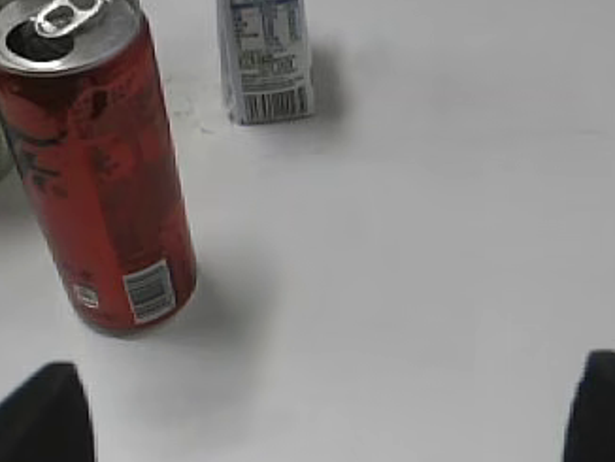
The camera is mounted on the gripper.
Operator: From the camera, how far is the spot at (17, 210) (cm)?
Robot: 43.8 cm.
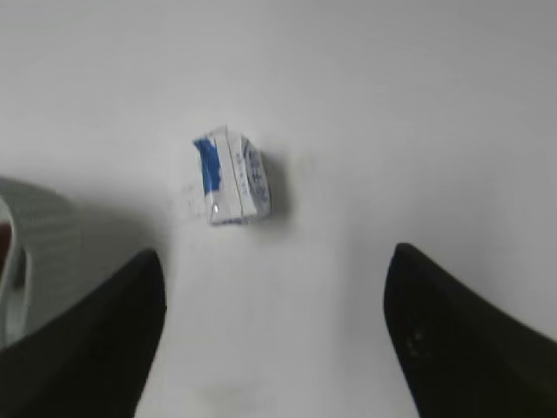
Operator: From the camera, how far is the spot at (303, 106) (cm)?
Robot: 39.7 cm.
